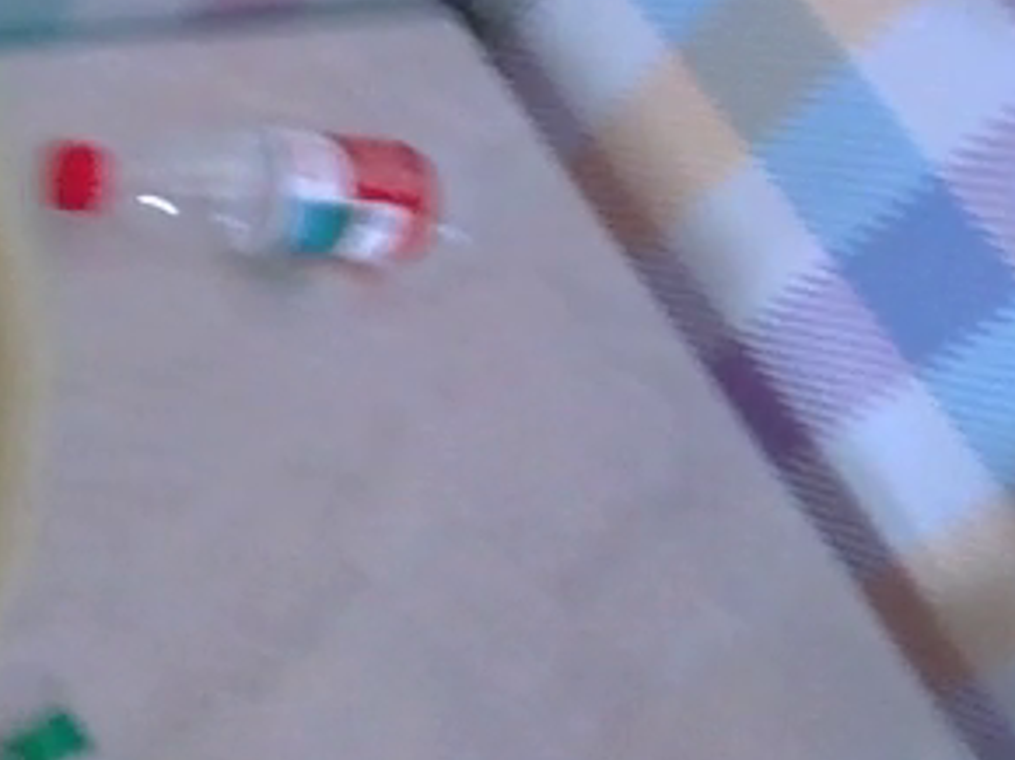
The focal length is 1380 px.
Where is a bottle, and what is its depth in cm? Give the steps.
Position in the image: (278, 194)
Opposite edges: (45, 172), (439, 206)
Size in the image = √((439 − 45)² + (206 − 172)²) = 395 px
True size ≈ 19.7 cm
Depth = focal length × true size ÷ size in the image = 1380 × 19.7 ÷ 395 = 68.8 cm
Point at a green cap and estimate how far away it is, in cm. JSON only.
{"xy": [50, 737], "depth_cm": 46.0}
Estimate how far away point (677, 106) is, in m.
0.91
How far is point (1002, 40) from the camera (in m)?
0.76
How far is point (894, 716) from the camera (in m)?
0.78
